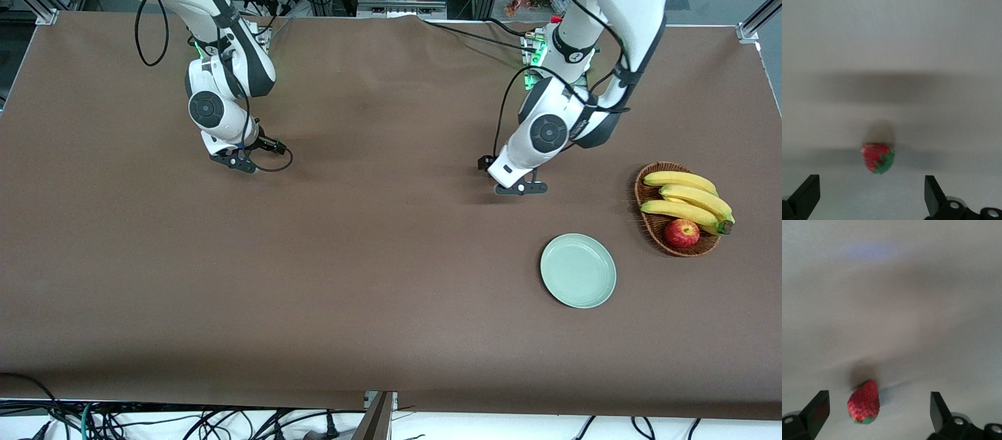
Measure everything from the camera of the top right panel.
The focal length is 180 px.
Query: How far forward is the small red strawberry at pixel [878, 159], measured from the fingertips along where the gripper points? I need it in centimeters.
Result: 0.8 centimeters
